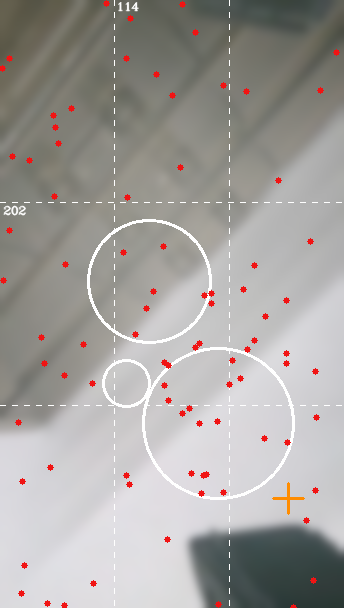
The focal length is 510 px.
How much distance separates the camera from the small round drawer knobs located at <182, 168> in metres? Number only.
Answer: 0.161
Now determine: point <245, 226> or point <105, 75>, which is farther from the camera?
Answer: point <245, 226>
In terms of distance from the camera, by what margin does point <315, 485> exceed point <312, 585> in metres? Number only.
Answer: 0.104
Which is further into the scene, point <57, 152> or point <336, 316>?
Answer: point <336, 316>
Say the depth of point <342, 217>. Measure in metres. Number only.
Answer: 0.182
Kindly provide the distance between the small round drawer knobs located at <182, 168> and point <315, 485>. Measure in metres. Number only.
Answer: 0.115
